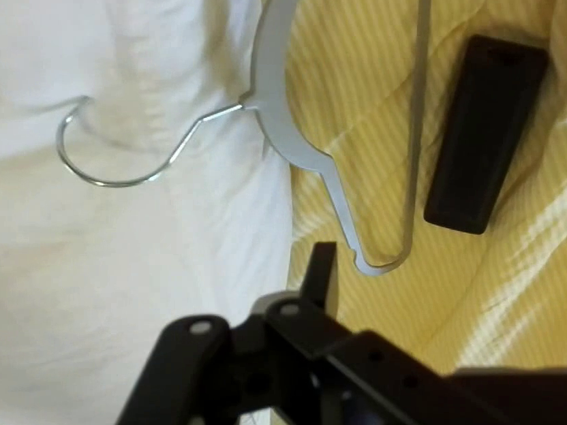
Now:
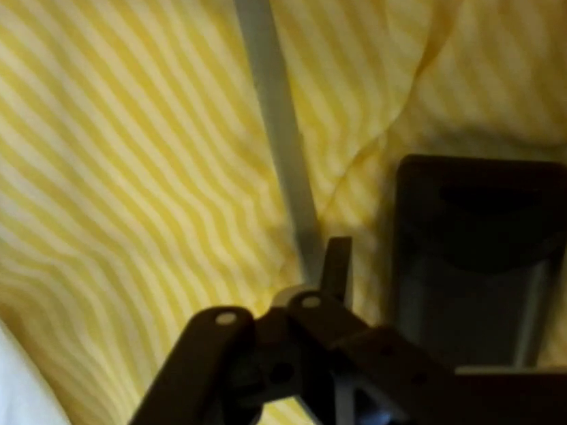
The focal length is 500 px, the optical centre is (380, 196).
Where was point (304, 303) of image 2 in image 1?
on the gripper
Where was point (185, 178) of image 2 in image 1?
[373, 26]
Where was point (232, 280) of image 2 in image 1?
[378, 83]
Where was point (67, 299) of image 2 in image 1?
[299, 78]
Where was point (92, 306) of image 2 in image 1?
[309, 84]
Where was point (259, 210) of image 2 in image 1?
[401, 49]
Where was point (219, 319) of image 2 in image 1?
on the gripper
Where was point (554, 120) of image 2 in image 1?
[544, 27]
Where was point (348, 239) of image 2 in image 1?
on the gripper
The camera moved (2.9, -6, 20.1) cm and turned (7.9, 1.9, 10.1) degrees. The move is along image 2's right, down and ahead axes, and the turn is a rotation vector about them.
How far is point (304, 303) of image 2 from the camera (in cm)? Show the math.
Same point in image 1: it moves with the camera, so can't triangulate
Depth ~ 11.7 cm
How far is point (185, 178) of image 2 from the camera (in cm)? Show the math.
Same point in image 1: (373, 26)
Lens distortion: small
Corrected for the turn = (373, 26) rotated by (-7.9, -1.9, -10.1) degrees = (334, 104)
Parallax in x = 334 - 185 = 149 px
Pixels from centre = 334 - 380 = -46 px
Depth = (focal length * move right - pixels from centre * move ahead) / parallax = (500 * 2.9 - (-46) * 20.1) / 149 = (1450 - (-924.6)) / 149 = 2374.6 / 149 = 15.9 cm
